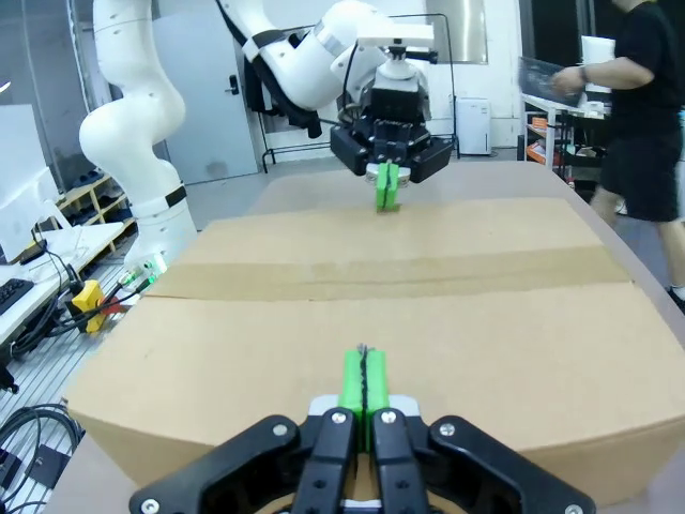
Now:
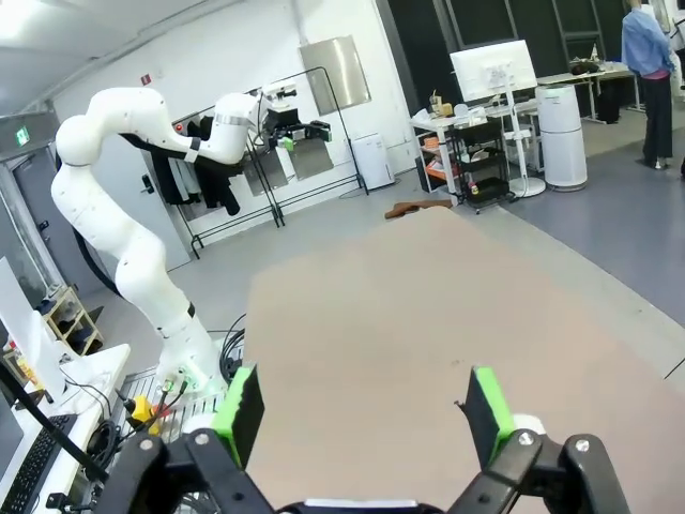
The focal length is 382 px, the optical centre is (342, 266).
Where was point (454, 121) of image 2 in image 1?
[569, 107]
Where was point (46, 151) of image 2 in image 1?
hidden
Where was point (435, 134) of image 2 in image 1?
[545, 115]
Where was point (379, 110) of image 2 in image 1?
[493, 77]
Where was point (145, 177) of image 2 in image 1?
[232, 76]
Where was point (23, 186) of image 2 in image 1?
hidden
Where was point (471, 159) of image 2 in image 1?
[577, 152]
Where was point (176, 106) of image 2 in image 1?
[282, 15]
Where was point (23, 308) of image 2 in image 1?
[30, 160]
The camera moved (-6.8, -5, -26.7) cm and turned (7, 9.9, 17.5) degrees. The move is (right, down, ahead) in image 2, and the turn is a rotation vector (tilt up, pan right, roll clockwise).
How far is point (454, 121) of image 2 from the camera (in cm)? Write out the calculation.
Match in image 1: (569, 107)
Lens distortion: too large to triangulate
Depth by eye: about 286.3 cm
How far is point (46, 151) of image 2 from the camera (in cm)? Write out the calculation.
Match in image 1: hidden, so can't triangulate
Depth by eye: about 335.6 cm
